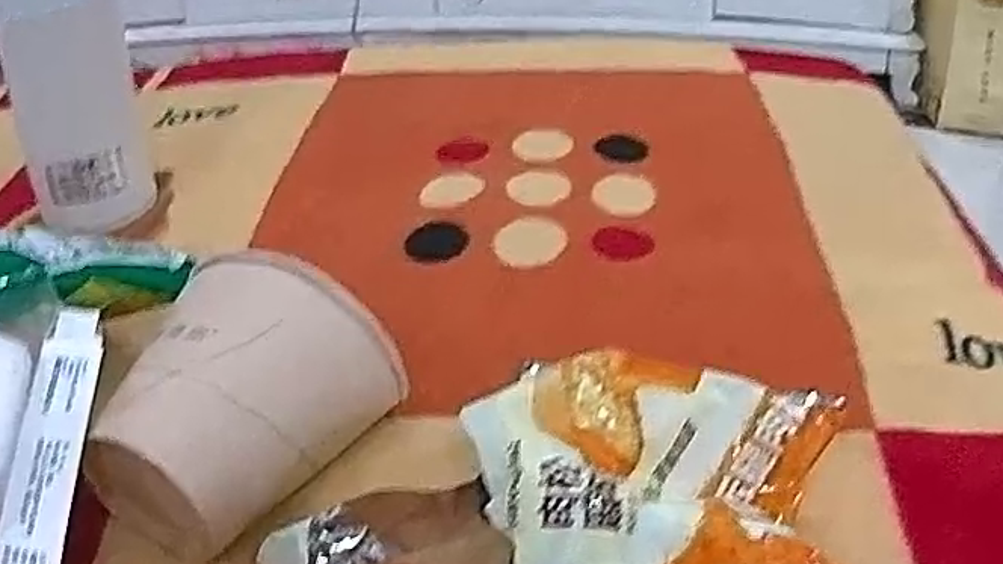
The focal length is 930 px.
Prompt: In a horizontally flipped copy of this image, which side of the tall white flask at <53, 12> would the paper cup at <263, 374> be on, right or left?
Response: left

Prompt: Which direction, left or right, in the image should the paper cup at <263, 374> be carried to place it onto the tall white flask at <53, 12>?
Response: left

